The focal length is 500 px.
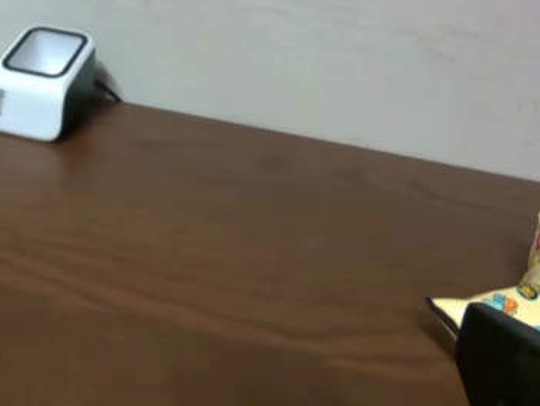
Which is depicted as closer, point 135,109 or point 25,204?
point 25,204

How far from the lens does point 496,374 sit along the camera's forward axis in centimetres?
8.7

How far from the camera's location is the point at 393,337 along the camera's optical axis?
368 mm

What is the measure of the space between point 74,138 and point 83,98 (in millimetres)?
59

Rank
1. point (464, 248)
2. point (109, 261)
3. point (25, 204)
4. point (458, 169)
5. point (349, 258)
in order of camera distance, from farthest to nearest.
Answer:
point (458, 169)
point (464, 248)
point (349, 258)
point (25, 204)
point (109, 261)

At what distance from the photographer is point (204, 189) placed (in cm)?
47.8

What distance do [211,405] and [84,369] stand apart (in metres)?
0.076

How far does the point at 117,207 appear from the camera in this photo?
421 millimetres

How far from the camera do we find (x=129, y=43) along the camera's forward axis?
0.570 metres

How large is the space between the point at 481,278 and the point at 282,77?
302 mm

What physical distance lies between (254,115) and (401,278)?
0.284m

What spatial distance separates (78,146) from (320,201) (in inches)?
10.05

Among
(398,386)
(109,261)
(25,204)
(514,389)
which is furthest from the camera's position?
(25,204)

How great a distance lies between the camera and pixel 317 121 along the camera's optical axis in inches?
24.61

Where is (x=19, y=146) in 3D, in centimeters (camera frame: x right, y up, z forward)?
(-25.4, 5.7, 46.9)

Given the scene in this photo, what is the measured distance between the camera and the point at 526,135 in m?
0.634

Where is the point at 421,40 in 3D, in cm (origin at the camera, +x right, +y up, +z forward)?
(16.6, 18.1, 57.4)

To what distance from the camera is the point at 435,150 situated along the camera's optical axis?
645 mm

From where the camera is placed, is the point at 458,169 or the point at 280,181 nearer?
the point at 280,181

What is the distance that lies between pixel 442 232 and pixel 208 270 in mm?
247

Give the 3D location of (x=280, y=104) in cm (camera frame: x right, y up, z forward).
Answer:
(1.1, 12.0, 61.3)

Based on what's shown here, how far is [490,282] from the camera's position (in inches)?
17.84
